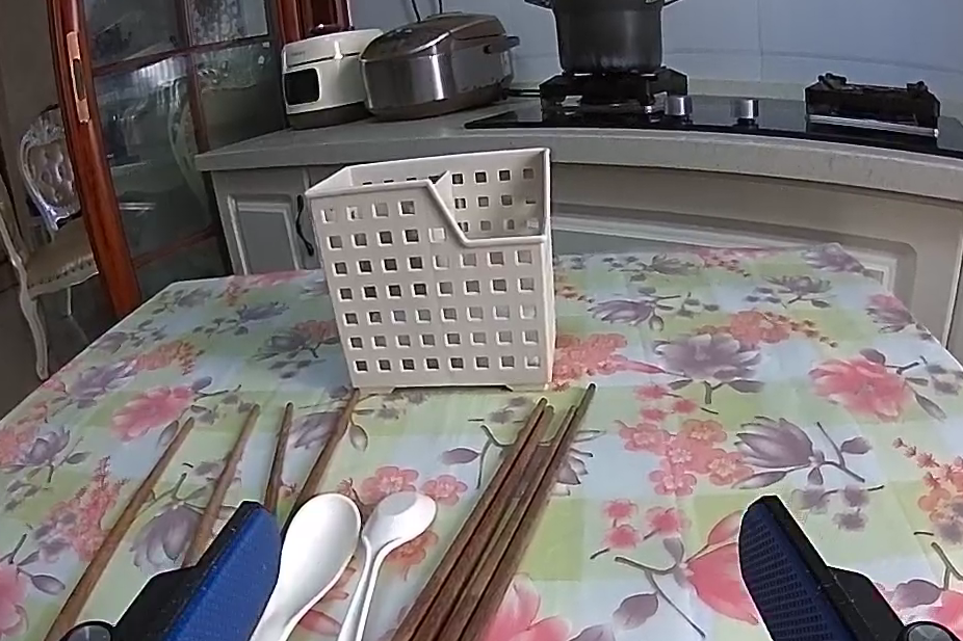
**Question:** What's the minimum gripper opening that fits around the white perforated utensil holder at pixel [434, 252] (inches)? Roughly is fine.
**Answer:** Side to side, the width of the white perforated utensil holder at pixel [434, 252] is about 6 in.

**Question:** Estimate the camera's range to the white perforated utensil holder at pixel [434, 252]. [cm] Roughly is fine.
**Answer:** The white perforated utensil holder at pixel [434, 252] appears at a camera distance of 39 cm.

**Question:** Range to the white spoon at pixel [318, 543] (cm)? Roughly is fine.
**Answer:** From where the picture was taken, the white spoon at pixel [318, 543] is about 29 cm away.

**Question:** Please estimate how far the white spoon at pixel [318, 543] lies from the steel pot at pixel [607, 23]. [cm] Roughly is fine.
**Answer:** The vector from the white spoon at pixel [318, 543] to the steel pot at pixel [607, 23] has a length of 96 cm.

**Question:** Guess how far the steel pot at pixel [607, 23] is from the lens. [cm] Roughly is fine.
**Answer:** The camera is separated from the steel pot at pixel [607, 23] by 97 cm.

